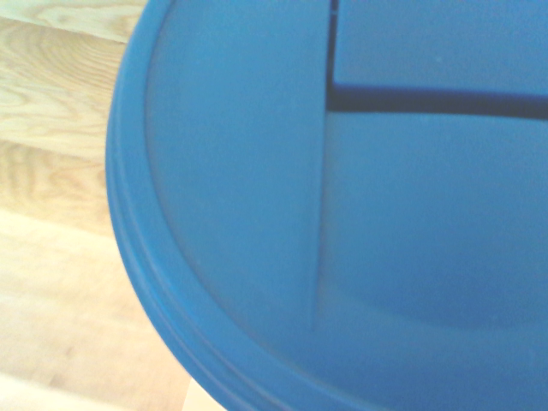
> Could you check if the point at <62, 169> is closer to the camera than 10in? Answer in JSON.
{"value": false}
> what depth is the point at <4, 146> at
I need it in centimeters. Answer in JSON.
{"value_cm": 38.2}
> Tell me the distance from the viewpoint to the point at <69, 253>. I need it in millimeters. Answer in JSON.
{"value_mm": 357}
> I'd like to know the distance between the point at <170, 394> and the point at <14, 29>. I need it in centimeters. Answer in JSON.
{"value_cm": 30.7}
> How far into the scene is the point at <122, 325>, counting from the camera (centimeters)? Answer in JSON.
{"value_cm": 34.1}
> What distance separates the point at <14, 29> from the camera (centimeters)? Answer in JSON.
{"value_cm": 41.6}
